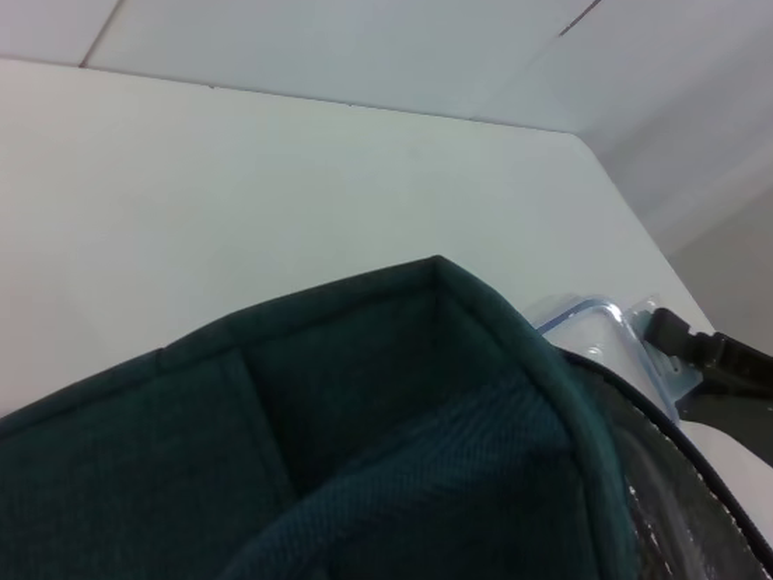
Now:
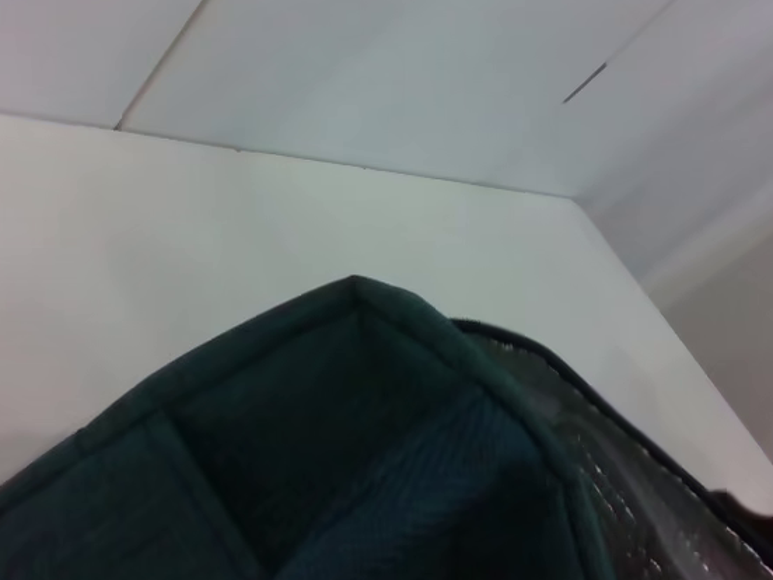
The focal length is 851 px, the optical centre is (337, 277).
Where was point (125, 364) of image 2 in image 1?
[78, 303]
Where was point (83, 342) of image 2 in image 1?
[36, 280]
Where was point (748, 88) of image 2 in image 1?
[761, 21]
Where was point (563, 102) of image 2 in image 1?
[558, 36]
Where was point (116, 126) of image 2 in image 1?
[82, 63]
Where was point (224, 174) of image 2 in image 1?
[196, 111]
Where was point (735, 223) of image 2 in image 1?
[755, 159]
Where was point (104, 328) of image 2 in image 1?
[59, 267]
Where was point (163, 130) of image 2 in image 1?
[132, 67]
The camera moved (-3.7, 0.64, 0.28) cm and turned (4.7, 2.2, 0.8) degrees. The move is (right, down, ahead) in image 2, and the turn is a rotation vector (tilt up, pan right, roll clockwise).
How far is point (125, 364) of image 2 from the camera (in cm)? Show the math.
Same point in image 1: (78, 303)
Lens distortion: small
Without the rotation = (78, 303) rotated by (-4.7, -2.2, -0.8) degrees = (41, 378)
Disparity in x = 41 − 125 = -84 px
Pixels from centre = 41 − 337 = -296 px
Depth = (focal length × move right − pixels from centre × move ahead) ÷ disparity = (851 × (-3.7) − (-296) × 0.28) ÷ (-84) = (-3148.7 − (-82.88)) ÷ (-84) = -3065.82 ÷ (-84) = 36.5 cm
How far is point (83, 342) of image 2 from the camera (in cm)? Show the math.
Same point in image 1: (36, 280)
Lens distortion: small
Without the rotation = (36, 280) rotated by (-4.7, -2.2, -0.8) degrees = (-2, 355)
Disparity in x = -2 − 83 = -85 px
Pixels from centre = -2 − 337 = -339 px
Depth = (focal length × move right − pixels from centre × move ahead) ÷ disparity = (851 × (-3.7) − (-339) × 0.28) ÷ (-85) = (-3148.7 − (-94.92)) ÷ (-85) = -3053.78 ÷ (-85) = 35.9 cm
